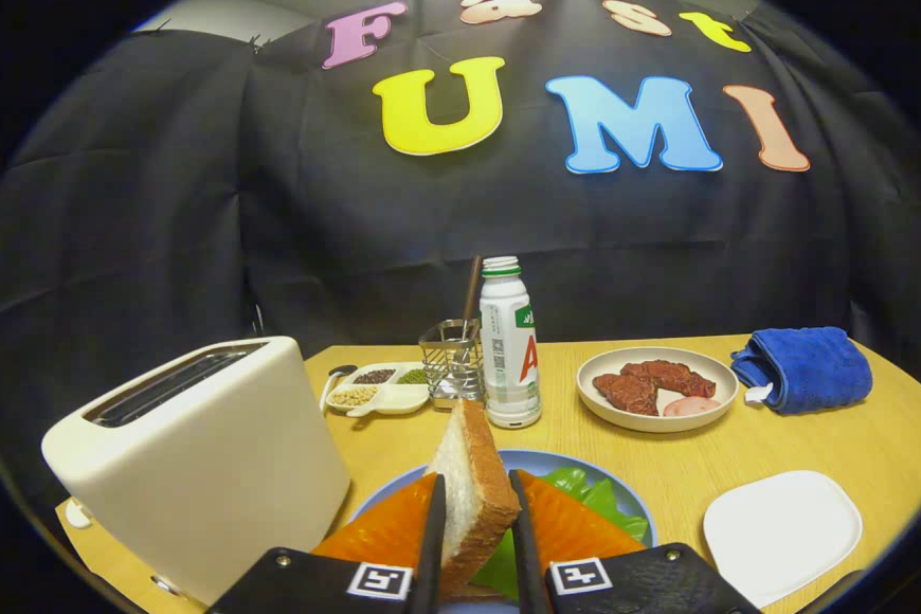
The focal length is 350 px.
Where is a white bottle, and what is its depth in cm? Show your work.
Pixel: (509, 341)
Edges: (481, 344), (536, 340)
Span in pixels = √((536 - 481)² + (344 - 340)²) = 55 px
Actual span ≈ 6.0 cm
Distance = focal length · actual span / span in pixels = 350 · 6.0 / 55 = 38.2 cm
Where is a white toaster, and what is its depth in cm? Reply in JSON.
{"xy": [208, 452], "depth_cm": 13.6}
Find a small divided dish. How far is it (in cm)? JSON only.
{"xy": [385, 385], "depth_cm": 51.5}
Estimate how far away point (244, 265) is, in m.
0.85
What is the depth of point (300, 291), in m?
0.84
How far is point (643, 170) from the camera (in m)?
0.57
